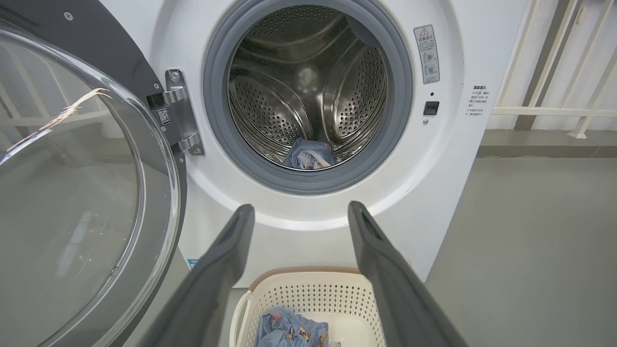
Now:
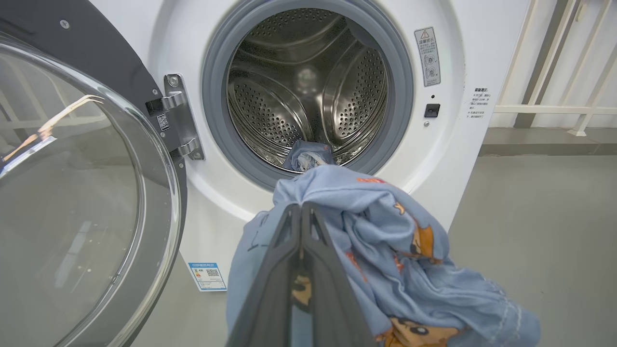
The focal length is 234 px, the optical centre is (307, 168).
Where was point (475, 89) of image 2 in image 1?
[474, 87]
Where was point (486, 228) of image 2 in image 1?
[486, 228]
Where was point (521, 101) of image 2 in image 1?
[522, 103]
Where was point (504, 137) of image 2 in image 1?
[504, 139]
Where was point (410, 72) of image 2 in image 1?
[409, 69]
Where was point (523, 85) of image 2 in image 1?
[524, 87]
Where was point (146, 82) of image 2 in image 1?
[148, 75]
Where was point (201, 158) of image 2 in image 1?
[201, 153]
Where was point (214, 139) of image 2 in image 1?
[215, 135]
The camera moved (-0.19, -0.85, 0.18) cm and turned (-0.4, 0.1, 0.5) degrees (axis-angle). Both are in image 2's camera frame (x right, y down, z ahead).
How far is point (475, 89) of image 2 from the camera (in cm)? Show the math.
In image 1: (474, 87)
Lens distortion: small
With the camera's turn undone = (474, 87) rotated by (0.4, -0.1, -0.5) degrees = (473, 84)
Parallax in y = 84 − 89 = -5 px, too small to triangulate
Depth by eye ≈ 32.3 cm
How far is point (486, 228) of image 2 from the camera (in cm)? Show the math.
In image 1: (486, 228)
Lens distortion: small
With the camera's turn undone = (486, 228) rotated by (0.4, -0.1, -0.5) degrees = (486, 225)
Parallax in y = 225 − 228 = -3 px, too small to triangulate
Depth by eye ≈ 72.6 cm
